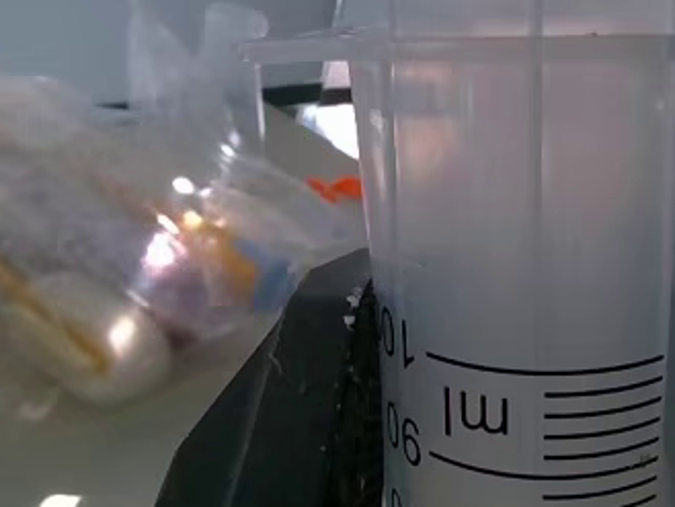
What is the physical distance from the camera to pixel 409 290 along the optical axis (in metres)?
0.08

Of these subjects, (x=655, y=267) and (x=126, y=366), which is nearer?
(x=655, y=267)

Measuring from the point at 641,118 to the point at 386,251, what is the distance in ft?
0.09

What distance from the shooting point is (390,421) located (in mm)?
86

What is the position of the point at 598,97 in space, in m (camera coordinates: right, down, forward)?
(0.023, -0.014, 0.068)

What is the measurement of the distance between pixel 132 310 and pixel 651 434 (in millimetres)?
373

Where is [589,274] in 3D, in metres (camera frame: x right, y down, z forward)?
(0.023, 0.002, 0.071)

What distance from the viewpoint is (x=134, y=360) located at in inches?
16.49

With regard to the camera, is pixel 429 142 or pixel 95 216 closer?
pixel 429 142

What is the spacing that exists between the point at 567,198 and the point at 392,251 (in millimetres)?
18

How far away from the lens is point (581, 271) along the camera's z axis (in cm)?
7.1

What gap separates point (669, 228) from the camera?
0.07 metres

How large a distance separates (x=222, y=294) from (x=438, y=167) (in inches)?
15.15

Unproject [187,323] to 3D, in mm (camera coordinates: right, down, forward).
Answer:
(-76, 36, 438)

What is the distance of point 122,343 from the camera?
0.42m

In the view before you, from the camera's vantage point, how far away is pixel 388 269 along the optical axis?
81 millimetres

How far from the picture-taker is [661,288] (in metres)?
0.07

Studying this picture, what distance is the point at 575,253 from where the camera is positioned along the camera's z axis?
0.232ft

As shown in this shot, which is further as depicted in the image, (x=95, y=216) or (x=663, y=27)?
(x=95, y=216)
